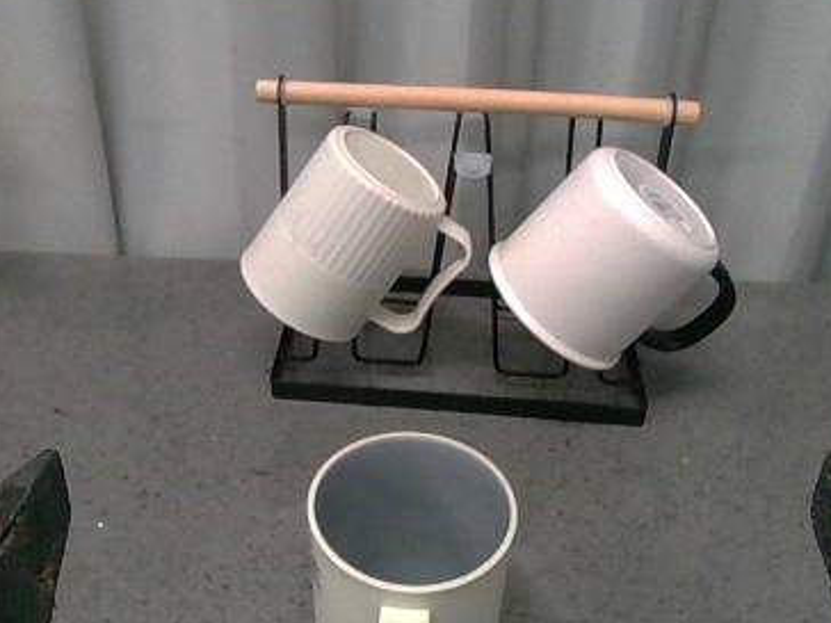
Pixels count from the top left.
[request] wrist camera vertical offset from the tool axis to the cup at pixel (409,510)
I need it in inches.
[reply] down 8.9
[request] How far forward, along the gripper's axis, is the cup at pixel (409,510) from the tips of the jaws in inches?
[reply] 8.8
